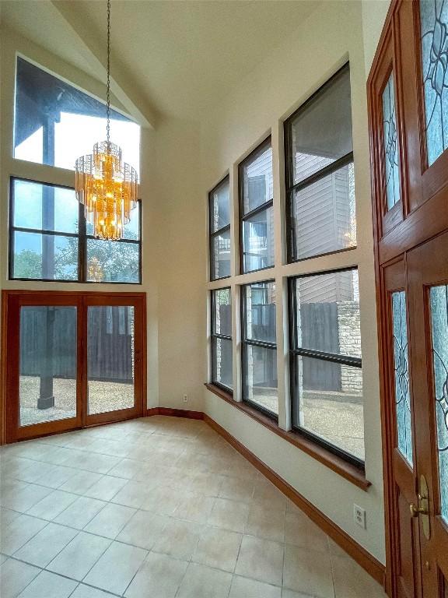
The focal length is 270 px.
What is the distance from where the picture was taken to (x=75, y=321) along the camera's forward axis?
4.12m

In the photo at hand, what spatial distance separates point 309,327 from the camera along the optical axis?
8.27ft

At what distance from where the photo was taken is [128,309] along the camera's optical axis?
455 centimetres

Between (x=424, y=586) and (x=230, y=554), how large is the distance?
1.20 m

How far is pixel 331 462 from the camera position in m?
2.04

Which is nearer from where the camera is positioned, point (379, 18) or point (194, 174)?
point (379, 18)

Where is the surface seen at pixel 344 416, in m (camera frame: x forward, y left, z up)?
(2.17, -0.96, -0.93)

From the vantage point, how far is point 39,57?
3.88 meters

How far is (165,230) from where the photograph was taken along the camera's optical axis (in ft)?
15.5

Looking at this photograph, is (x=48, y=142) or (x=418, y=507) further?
(x=48, y=142)

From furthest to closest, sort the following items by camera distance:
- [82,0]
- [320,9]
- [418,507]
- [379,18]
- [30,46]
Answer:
1. [30,46]
2. [82,0]
3. [320,9]
4. [379,18]
5. [418,507]

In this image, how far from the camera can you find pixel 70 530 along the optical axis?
82.9 inches

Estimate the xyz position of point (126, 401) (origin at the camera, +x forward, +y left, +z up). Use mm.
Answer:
(4461, 1601, -1678)

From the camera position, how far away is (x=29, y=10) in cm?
326

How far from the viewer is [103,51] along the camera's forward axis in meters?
3.42

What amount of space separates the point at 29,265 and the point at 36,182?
119 centimetres

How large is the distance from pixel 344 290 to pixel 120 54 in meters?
4.01

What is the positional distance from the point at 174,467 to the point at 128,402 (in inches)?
70.6

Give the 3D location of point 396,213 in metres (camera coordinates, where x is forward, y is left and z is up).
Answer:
(1.39, -0.88, 0.43)

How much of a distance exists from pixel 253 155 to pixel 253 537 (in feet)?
12.3

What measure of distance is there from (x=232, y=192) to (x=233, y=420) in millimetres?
2942

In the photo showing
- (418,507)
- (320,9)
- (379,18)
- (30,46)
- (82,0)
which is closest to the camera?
(418,507)

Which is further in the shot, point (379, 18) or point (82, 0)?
point (82, 0)
